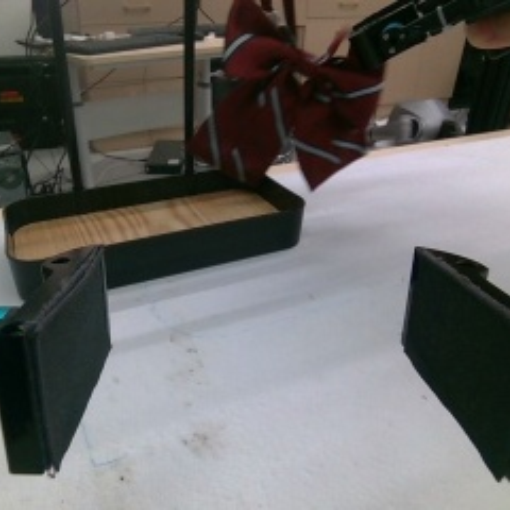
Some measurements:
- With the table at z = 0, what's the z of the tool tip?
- 10.4 cm
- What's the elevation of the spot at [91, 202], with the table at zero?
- 2.0 cm
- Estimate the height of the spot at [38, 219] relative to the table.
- 1.6 cm
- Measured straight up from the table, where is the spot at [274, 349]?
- 0.0 cm
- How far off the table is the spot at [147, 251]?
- 2.4 cm
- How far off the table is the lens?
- 16.7 cm
